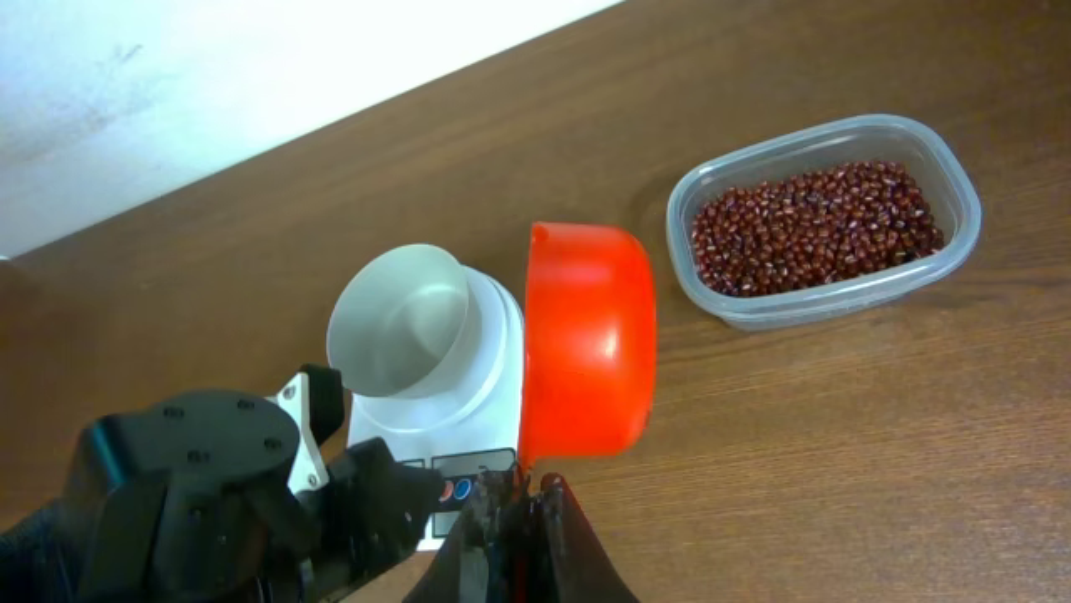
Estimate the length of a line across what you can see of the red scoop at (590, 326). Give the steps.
Real size ≈ 4.4 cm
Opposite edges: (587, 455), (594, 225)
Size in the image = √((594 - 587)² + (455 - 225)²) = 230 px
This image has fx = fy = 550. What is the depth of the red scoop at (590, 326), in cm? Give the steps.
Distance = focal length · real size / size in the image = 550 · 4.4 / 230 = 10.5 cm
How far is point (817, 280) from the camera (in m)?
0.325
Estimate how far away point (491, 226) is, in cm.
51.1
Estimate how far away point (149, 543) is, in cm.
18.5
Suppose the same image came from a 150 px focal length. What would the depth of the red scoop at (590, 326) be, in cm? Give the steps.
Distance = focal length · real size / size in the image = 150 · 4.4 / 230 = 2.9 cm
